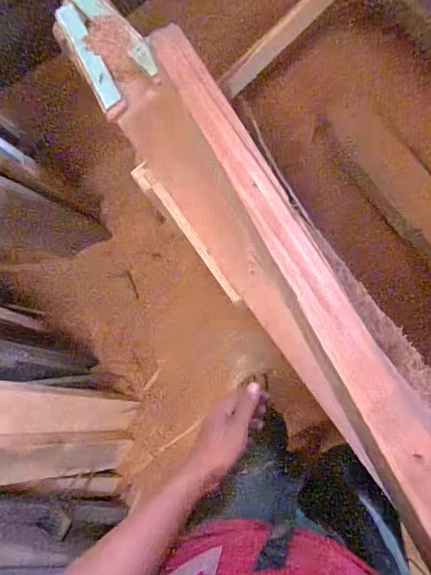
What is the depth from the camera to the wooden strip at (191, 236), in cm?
74.9
